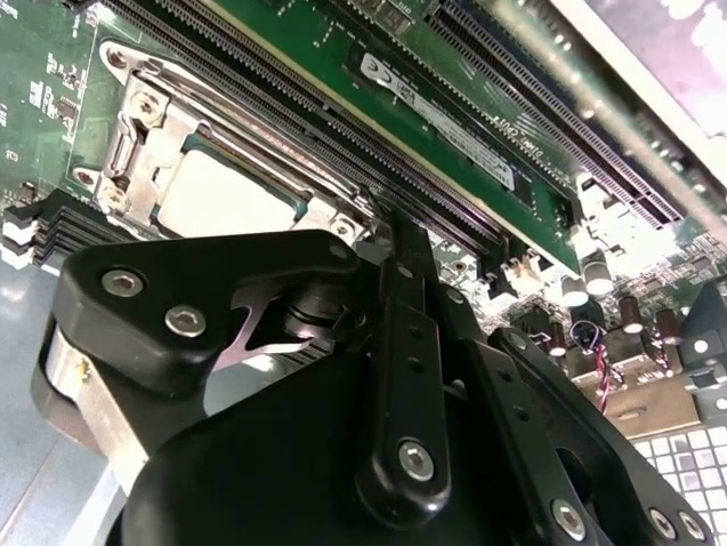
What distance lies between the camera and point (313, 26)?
9.4 centimetres

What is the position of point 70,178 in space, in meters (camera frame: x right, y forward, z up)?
(-0.108, 0.165, 0.035)

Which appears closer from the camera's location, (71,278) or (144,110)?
(71,278)

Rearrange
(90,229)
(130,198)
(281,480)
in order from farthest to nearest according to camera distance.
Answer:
(90,229) → (130,198) → (281,480)

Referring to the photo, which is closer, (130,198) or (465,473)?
(465,473)

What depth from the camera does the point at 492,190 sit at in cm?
10.6

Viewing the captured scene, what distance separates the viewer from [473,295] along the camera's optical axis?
0.177m

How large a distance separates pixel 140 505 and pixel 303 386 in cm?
3.0

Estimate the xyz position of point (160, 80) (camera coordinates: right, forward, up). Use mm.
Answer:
(-56, 124, 54)

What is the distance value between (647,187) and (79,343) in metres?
0.132

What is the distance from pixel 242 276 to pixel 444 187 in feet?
0.228

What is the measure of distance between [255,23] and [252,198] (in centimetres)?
7.0

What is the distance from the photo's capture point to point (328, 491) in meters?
0.060

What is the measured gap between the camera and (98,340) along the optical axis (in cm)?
7.0

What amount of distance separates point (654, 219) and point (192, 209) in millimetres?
143

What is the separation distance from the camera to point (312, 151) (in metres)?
0.136

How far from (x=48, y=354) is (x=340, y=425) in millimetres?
52

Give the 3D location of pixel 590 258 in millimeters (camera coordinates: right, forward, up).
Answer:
(76, 151, 5)

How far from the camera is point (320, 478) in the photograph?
0.202 ft

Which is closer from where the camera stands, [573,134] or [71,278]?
[71,278]

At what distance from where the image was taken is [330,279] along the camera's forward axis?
0.107m

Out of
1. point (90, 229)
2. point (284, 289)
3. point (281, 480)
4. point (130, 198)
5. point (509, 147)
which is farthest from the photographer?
point (90, 229)

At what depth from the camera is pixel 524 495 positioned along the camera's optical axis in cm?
6.4
